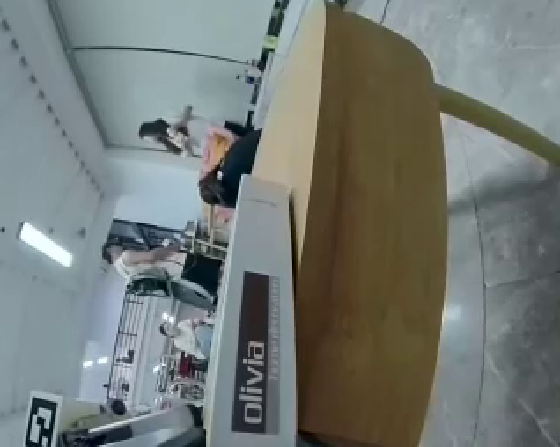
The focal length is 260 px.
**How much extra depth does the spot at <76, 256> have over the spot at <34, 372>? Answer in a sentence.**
The depth of the spot at <76, 256> minus the depth of the spot at <34, 372> comes out to 4.4ft.

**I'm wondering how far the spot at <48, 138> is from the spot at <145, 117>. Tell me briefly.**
The spot at <145, 117> and the spot at <48, 138> are 4.4ft apart.

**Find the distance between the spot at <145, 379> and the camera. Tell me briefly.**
The spot at <145, 379> appears at a camera distance of 15.7ft.

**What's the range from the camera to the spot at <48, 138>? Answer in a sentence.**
The distance from the camera to the spot at <48, 138> is 9.6ft.

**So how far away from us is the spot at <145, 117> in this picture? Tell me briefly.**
The camera is separated from the spot at <145, 117> by 11.6ft.

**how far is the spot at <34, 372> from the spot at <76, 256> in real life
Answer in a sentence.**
A string stretched from the spot at <76, 256> to the spot at <34, 372> would measure 6.9ft.

